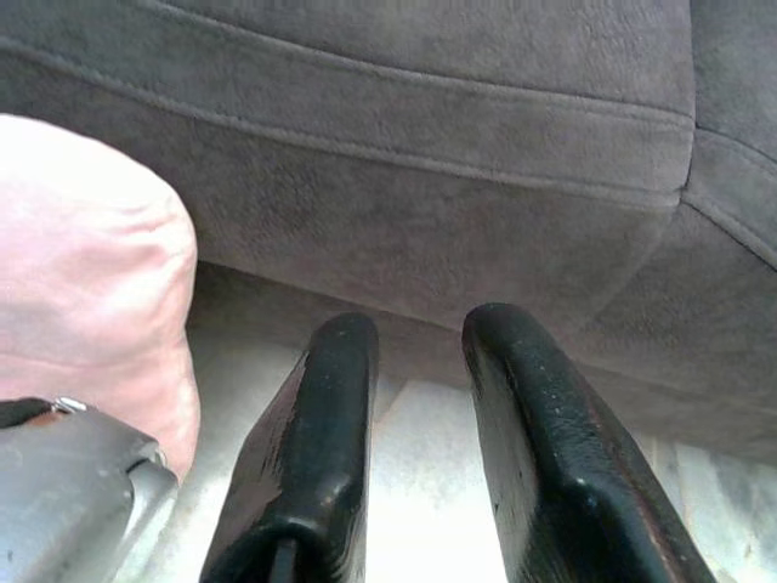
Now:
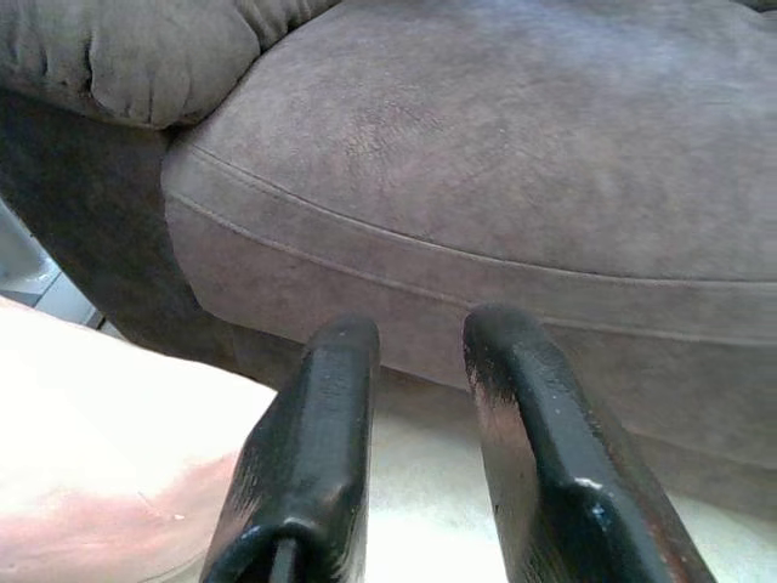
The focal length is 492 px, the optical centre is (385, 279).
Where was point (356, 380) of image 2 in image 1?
on the gripper
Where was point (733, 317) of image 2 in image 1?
[489, 130]
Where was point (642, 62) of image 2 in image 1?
out of view
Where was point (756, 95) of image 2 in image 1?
out of view
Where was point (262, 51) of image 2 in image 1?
out of view
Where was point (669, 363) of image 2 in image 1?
[409, 204]
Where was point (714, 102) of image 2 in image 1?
out of view
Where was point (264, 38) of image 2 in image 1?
out of view
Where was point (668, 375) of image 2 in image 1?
[409, 225]
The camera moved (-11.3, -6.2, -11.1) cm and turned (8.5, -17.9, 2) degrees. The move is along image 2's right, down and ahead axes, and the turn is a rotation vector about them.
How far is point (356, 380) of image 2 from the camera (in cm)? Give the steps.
Same point in image 1: it moves with the camera, so can't triangulate
Depth by eye ≈ 6.8 cm
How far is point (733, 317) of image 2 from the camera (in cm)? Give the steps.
Same point in image 1: (489, 130)
Lens distortion: small
Without the rotation = (489, 130) rotated by (-8.5, 17.9, -2) degrees = (655, 188)
Disparity in y = 188 - 317 = -129 px
Pixels from centre = 188 - 279 = -91 px
Depth = (focal length × move down - pixels from centre × move ahead) / disparity = (492 × (-6.2) - (-91) × (-11.1)) / (-129) = (-3050.4 - 1010.1) / (-129) = -4060.5 / (-129) = 31.5 cm
